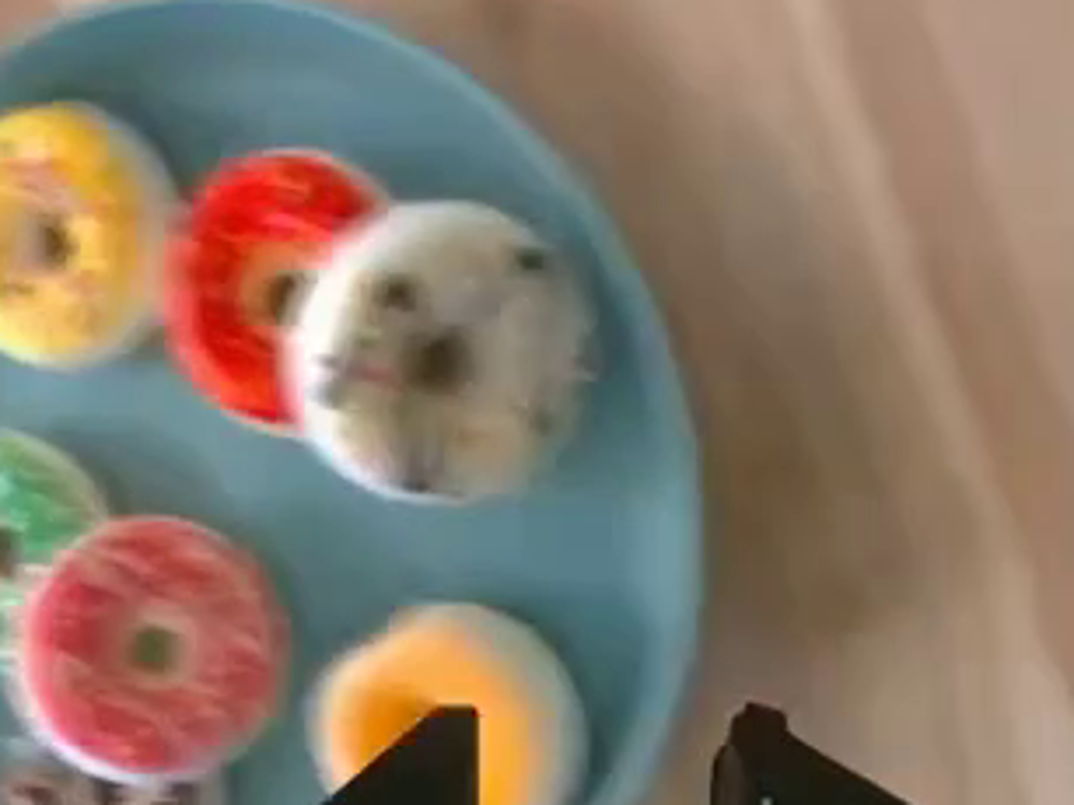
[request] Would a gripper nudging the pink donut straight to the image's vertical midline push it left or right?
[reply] right
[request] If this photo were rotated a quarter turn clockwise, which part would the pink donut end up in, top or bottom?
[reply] top
